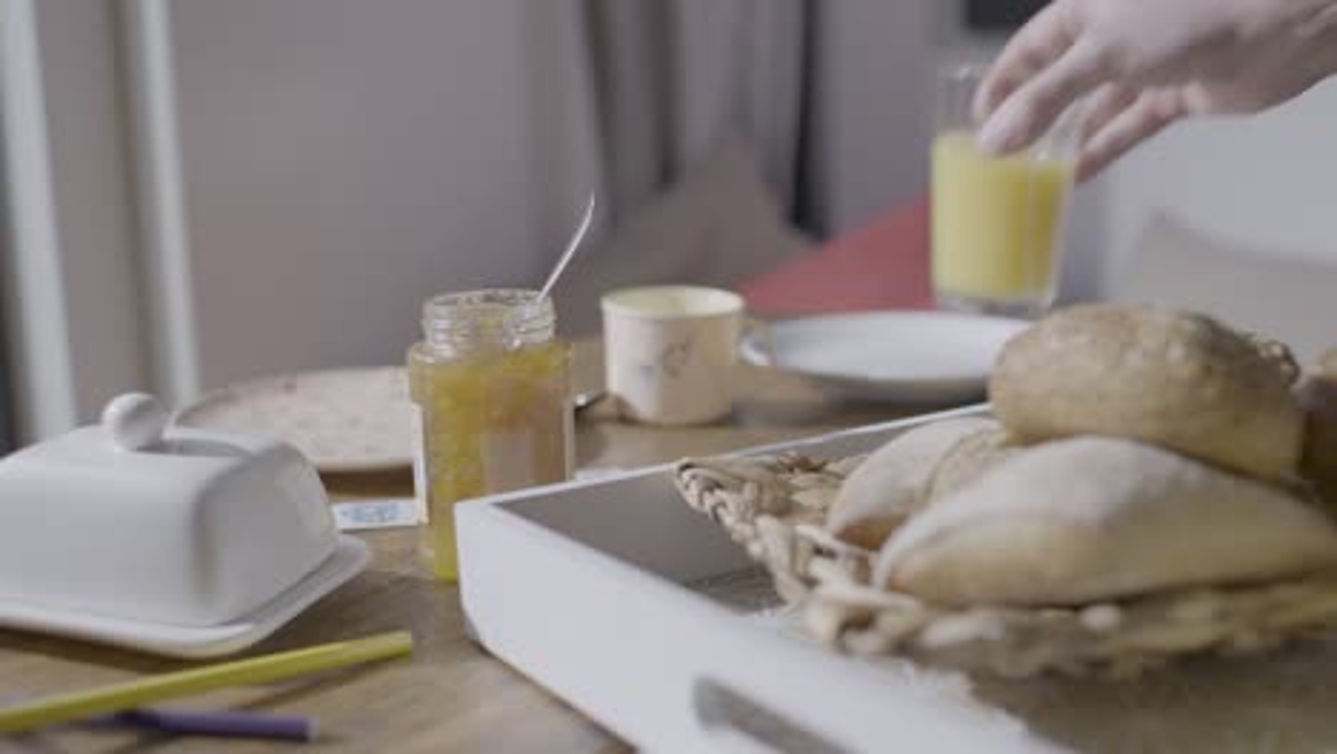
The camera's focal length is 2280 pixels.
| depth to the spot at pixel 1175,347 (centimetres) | 73.7 |
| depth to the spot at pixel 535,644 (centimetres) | 81.5 |
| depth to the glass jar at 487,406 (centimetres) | 91.2 |
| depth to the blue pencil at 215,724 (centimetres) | 78.8 |
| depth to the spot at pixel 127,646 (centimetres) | 84.9 |
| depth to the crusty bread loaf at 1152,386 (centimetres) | 73.2 |
